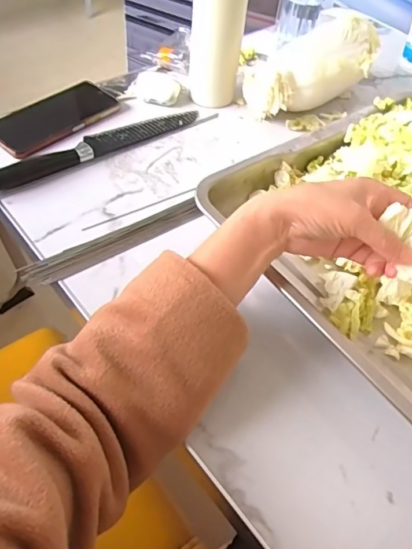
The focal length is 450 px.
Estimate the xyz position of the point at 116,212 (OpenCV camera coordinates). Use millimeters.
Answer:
(-100, -70, 501)

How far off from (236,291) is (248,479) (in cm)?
13.9

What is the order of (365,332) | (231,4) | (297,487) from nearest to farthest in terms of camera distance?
(297,487) < (365,332) < (231,4)

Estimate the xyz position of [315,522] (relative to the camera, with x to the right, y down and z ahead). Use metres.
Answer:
(0.077, 0.174, 0.328)

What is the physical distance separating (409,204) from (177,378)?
240mm

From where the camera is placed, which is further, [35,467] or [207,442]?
[207,442]

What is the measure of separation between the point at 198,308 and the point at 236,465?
0.123m

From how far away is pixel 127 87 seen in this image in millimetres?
660

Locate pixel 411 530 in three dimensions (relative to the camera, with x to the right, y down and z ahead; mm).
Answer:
(144, 180, 327)

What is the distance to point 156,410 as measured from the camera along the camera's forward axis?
0.318 metres

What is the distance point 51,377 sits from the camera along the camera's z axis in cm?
30.9

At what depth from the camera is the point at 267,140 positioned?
0.613 meters

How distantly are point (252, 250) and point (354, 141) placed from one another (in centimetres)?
27.2

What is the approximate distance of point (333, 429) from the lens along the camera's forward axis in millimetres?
374

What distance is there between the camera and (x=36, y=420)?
0.276 metres

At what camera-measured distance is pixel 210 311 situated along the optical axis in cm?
32.9

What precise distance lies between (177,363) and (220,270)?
7.7 centimetres

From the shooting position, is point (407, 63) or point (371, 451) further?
point (407, 63)

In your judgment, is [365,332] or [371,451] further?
[365,332]

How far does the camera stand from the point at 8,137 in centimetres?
55.7

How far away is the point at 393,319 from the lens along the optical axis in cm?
43.8

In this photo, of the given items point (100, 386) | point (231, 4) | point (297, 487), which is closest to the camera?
point (100, 386)

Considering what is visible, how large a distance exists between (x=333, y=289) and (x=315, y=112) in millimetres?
322
